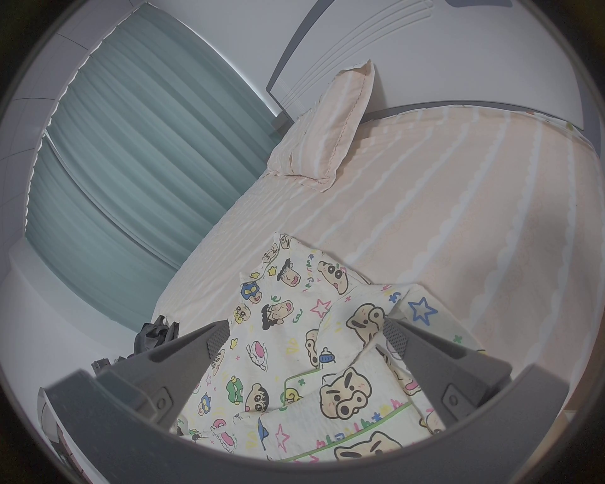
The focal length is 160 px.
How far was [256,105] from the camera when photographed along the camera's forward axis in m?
1.14

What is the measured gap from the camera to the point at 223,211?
4.668 ft

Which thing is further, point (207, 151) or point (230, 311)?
point (207, 151)

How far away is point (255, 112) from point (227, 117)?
0.822ft

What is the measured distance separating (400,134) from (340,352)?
1.558 feet

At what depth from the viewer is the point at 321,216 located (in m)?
0.33

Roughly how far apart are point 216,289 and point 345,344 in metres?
0.43

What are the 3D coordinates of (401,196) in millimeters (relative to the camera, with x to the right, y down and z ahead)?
(158, -73, 230)

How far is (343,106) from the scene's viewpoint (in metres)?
0.37

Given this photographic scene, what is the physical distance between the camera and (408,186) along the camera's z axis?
0.23 meters

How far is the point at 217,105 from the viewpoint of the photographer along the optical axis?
101.5 centimetres

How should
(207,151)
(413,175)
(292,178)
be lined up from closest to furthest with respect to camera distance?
(413,175) → (292,178) → (207,151)

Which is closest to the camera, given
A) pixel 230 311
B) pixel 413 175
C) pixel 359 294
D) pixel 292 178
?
pixel 359 294

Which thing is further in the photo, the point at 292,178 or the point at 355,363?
the point at 292,178

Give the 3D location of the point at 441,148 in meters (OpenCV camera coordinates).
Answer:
(0.264, -0.177, 0.222)

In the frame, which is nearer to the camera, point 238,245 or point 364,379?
point 364,379

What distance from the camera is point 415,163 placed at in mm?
247

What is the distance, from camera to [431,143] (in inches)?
9.68

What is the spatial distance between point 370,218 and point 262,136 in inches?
57.88

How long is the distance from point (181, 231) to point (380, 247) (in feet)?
5.57

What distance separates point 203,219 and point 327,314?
1559mm

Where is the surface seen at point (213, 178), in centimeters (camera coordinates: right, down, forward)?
(-78.8, -56.3, 127.0)

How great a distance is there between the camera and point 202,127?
1.05 meters
